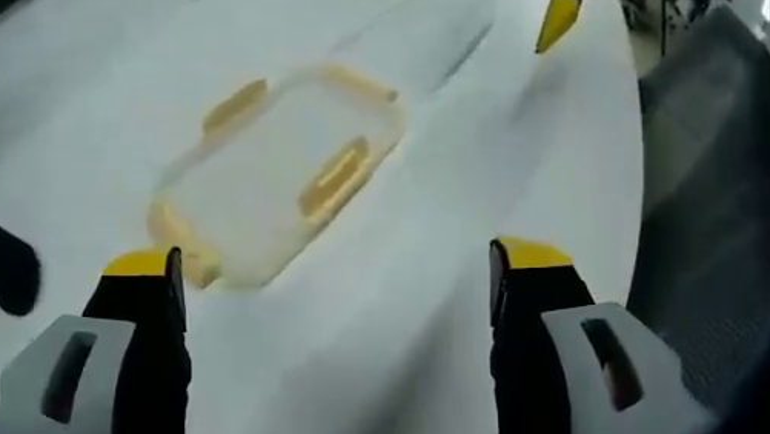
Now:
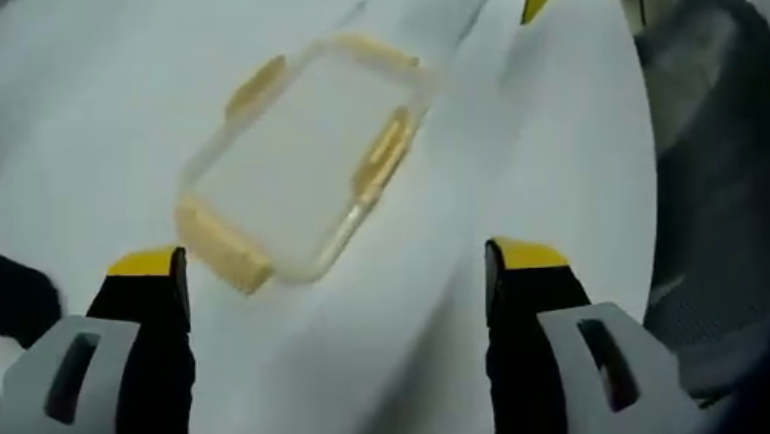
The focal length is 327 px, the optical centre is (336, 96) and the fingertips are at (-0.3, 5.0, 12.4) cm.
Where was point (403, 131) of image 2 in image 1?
[361, 160]
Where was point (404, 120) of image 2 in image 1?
[364, 150]
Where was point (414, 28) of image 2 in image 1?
[401, 62]
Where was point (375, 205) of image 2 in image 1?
[328, 225]
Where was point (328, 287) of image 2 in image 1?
[275, 293]
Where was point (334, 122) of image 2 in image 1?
[302, 146]
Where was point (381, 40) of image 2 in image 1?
[364, 73]
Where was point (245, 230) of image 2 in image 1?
[205, 234]
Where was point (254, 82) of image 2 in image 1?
[232, 102]
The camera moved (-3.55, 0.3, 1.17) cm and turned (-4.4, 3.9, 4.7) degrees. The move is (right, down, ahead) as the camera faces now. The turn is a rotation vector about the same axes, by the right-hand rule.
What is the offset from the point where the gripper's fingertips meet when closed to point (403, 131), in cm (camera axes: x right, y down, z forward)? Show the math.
In image 1: (361, 160)
Lens distortion: small
Without the rotation = (361, 160) rotated by (4.4, -3.9, -4.7) degrees = (343, 133)
Parallax in x = 343 − 403 = -60 px
Pixels from centre = 343 − 336 = 7 px
Depth = (focal length × move right − pixels from centre × move ahead) ÷ parallax = (327 × (-3.55) − 7 × 1.17) ÷ (-60) = (-1160.85 − 8.19) ÷ (-60) = -1169.04 ÷ (-60) = 19.5 cm
Right of the camera = (x − centre x) × depth ÷ focal length = (403 − 336) × 19.5 ÷ 327 = 4.0 cm
Down from the camera = (y − centre y) × depth ÷ focal length = (131 − 96) × 19.5 ÷ 327 = 2.1 cm
From the fingertips = (right, down, depth) − fingertips = (4.0, 2.1, 19.5) − (-0.3, 5.0, 12.4) = (4.3, -2.9, 7.1) cm
Is that point where the fingertips would close? no
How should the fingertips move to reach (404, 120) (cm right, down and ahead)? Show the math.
In image 1: (364, 150)
Lens distortion: small
Without the rotation = (364, 150) rotated by (4.4, -3.9, -4.7) degrees = (345, 123)
Parallax in x = 345 − 404 = -59 px
Pixels from centre = 345 − 336 = 9 px
Depth = (focal length × move right − pixels from centre × move ahead) ÷ parallax = (327 × (-3.55) − 9 × 1.17) ÷ (-59) = (-1160.85 − 10.53) ÷ (-59) = -1171.38 ÷ (-59) = 19.9 cm
Right of the camera = (x − centre x) × depth ÷ focal length = (404 − 336) × 19.9 ÷ 327 = 4.1 cm
Down from the camera = (y − centre y) × depth ÷ focal length = (120 − 96) × 19.9 ÷ 327 = 1.5 cm
From the fingertips = (right, down, depth) − fingertips = (4.1, 1.5, 19.9) − (-0.3, 5.0, 12.4) = (4.4, -3.5, 7.5) cm
Is that point where the fingertips would close? no
